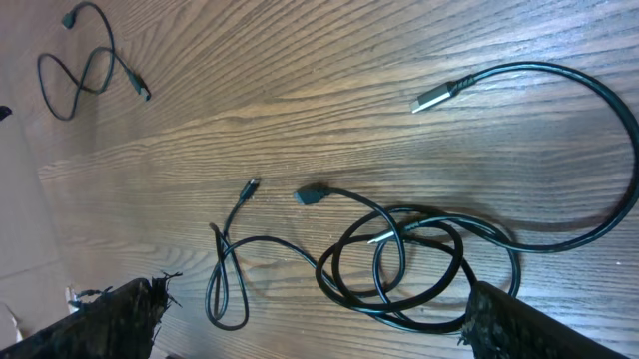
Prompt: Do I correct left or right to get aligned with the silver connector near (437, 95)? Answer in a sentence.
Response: It's right for the silver connector near (437, 95).

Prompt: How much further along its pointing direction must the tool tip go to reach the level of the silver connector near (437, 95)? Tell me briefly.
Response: Estimated 0.147 meters.

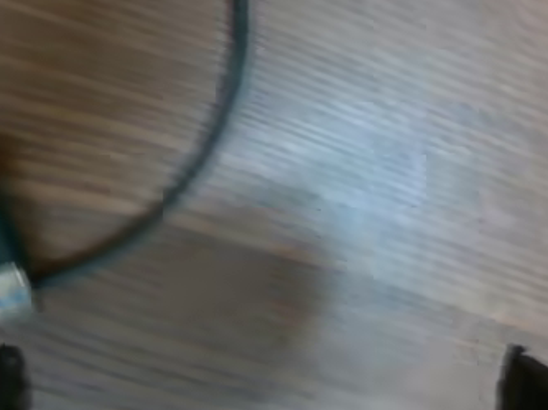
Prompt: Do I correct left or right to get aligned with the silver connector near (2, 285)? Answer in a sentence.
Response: It's left for the silver connector near (2, 285).

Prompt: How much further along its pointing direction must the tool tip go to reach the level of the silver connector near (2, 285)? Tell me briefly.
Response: Estimated 0.042 meters.

